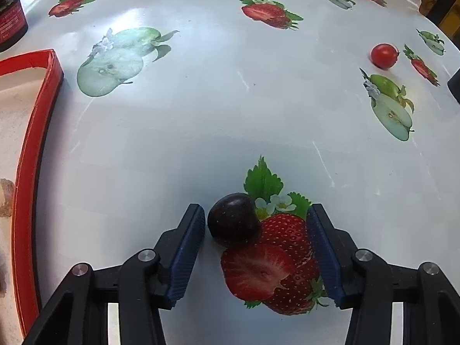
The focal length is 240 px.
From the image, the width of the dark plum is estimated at 2.5 cm.
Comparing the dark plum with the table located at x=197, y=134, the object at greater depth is the table.
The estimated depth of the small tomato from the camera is 23.7 cm.
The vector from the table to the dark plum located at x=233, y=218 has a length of 6.5 cm.
